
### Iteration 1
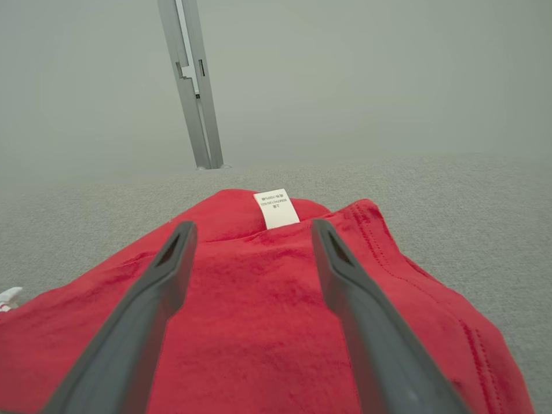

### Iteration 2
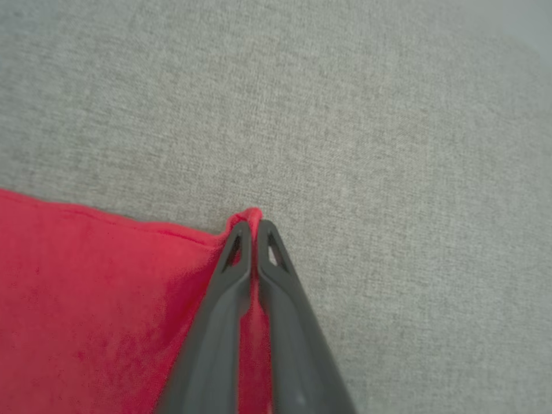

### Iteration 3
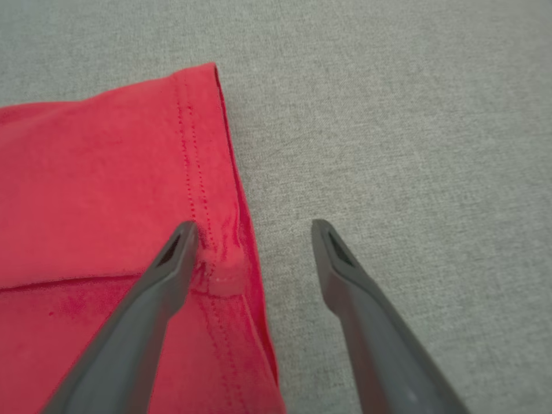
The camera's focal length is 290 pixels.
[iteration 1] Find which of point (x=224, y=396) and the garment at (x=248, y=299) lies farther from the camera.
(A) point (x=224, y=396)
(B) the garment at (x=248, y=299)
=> B
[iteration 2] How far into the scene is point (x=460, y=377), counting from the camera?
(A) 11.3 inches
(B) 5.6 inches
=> B
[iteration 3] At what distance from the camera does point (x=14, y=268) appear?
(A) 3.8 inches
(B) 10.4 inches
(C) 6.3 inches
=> A
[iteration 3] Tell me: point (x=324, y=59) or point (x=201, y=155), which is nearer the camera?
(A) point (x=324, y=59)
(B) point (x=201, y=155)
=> B
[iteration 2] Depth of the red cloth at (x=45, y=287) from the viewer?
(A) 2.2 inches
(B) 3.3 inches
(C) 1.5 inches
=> B
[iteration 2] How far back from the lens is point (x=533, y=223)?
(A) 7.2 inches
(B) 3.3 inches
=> A
